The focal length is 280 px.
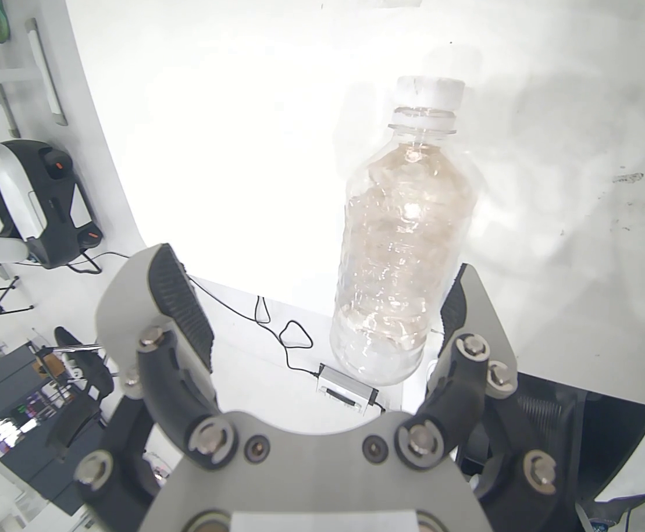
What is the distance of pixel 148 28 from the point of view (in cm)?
19.6

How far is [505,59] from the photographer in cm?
12.6

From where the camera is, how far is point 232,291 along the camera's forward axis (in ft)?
4.33

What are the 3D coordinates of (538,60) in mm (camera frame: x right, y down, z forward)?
(104, -98, 121)

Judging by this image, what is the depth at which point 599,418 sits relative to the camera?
545 millimetres

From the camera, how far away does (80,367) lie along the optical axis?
1.59 m

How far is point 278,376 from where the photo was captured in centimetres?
150.2

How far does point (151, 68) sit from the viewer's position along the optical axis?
21.4cm

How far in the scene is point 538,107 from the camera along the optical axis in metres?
0.13

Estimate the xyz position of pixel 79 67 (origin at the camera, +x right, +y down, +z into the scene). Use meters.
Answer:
(-1.048, -0.852, 1.064)

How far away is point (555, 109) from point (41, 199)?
1956 millimetres

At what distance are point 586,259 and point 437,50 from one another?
5.69 inches

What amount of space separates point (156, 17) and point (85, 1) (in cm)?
9.5

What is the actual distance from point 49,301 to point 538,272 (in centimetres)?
388.8

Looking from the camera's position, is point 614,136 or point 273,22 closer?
point 614,136

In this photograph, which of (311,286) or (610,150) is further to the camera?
(311,286)

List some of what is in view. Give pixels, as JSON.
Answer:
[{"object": "clear plastic bottle", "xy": [406, 246]}]

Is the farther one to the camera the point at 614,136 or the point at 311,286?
the point at 311,286
